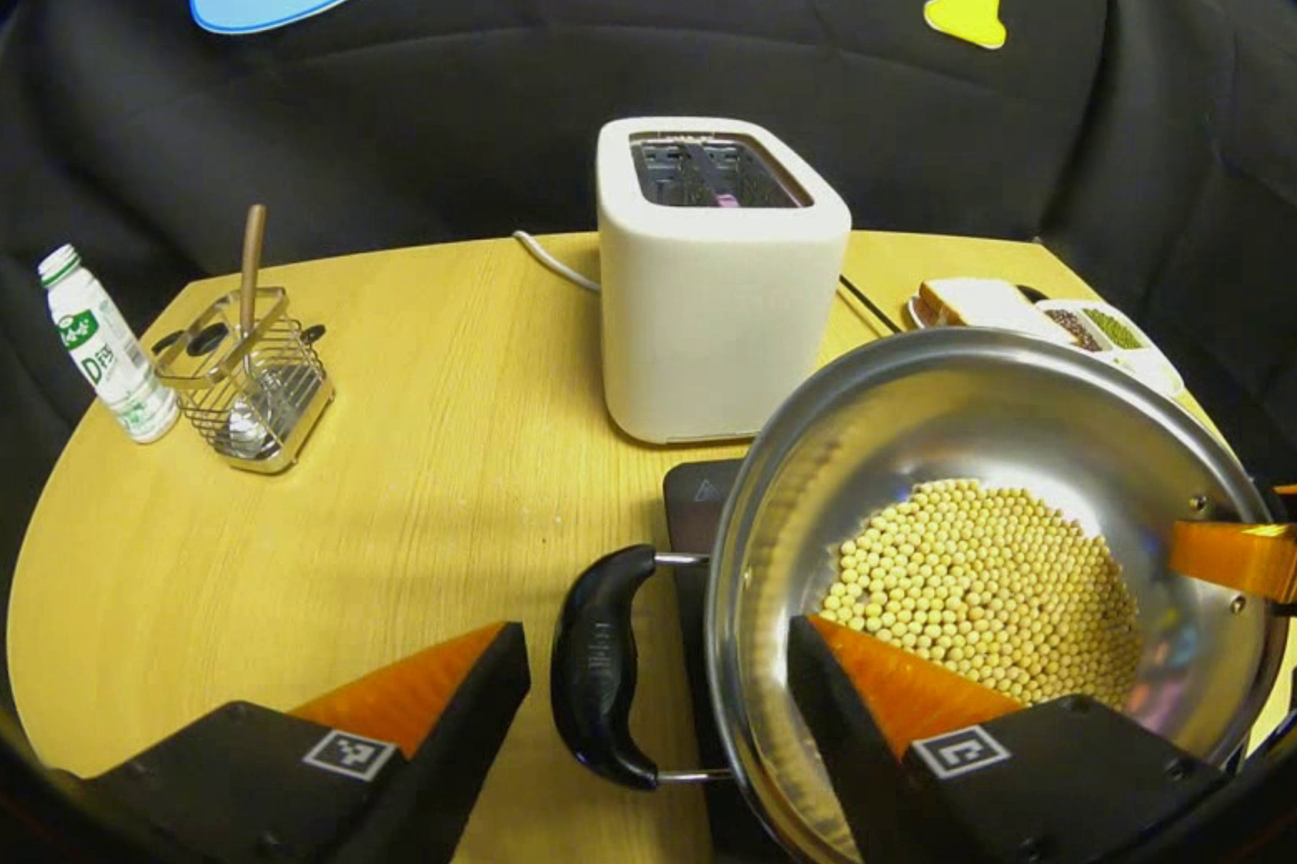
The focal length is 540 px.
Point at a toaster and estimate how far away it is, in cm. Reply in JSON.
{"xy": [718, 213], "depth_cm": 22.6}
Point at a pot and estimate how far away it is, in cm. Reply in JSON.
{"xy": [984, 405], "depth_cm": 23.2}
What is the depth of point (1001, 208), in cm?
78.6
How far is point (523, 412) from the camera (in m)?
0.357
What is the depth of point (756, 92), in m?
0.573
